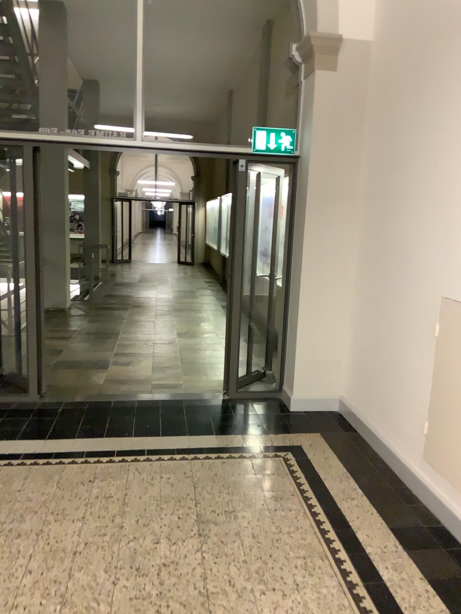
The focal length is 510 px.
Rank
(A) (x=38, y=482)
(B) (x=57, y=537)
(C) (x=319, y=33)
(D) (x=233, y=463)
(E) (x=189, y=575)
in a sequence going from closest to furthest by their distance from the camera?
(E) (x=189, y=575), (B) (x=57, y=537), (A) (x=38, y=482), (D) (x=233, y=463), (C) (x=319, y=33)

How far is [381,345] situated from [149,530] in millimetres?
2023

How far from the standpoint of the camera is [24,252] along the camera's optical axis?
455 cm

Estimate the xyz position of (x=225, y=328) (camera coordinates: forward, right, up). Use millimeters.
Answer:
(4555, -35, -254)

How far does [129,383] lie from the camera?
4785mm

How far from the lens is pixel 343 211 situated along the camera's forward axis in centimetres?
414

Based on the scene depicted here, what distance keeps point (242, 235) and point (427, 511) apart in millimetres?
2492

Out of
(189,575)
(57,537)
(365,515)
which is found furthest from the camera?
(365,515)

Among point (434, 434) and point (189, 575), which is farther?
point (434, 434)

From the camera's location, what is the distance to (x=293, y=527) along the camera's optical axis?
268cm

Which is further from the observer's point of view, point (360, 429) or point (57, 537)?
point (360, 429)

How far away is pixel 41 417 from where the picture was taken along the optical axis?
13.1 ft

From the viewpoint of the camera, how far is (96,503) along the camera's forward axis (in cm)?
283

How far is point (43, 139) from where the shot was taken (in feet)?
13.3

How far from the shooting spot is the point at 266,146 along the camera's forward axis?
14.0ft

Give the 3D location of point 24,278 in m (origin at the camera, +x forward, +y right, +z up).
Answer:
(4.59, -1.86, 0.20)

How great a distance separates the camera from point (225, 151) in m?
4.21

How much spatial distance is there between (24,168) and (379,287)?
318 centimetres

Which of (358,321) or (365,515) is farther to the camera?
(358,321)

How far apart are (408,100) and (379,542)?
2643 millimetres

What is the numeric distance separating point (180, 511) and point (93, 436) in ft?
3.67

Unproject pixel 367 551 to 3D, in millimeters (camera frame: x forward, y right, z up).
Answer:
(2508, 680, -1241)

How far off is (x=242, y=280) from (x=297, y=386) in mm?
1017
